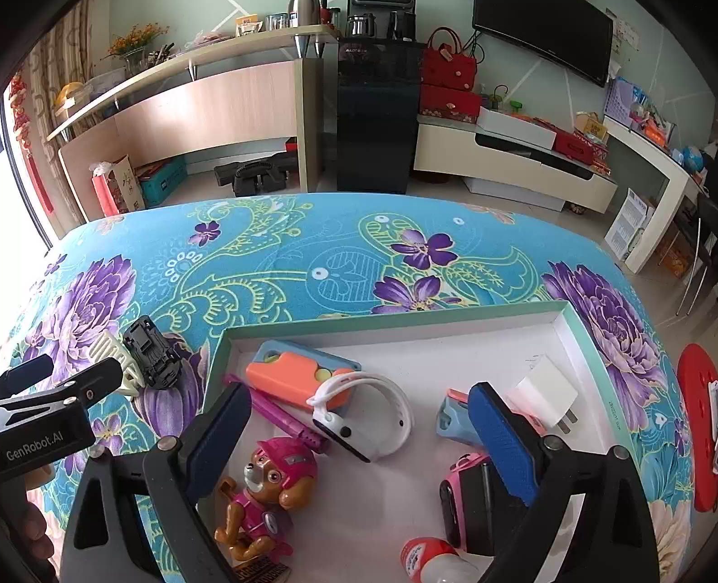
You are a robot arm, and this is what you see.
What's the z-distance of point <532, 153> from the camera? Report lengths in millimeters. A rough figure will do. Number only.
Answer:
1045
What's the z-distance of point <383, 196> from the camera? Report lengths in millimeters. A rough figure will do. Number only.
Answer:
344
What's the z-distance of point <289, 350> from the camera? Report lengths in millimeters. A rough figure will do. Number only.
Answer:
178
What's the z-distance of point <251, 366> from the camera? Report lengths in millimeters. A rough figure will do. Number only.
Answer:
167
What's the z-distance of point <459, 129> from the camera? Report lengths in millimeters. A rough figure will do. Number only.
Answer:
996
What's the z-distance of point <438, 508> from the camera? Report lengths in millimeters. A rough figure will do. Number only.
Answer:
123
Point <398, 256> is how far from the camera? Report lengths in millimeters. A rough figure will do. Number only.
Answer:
267
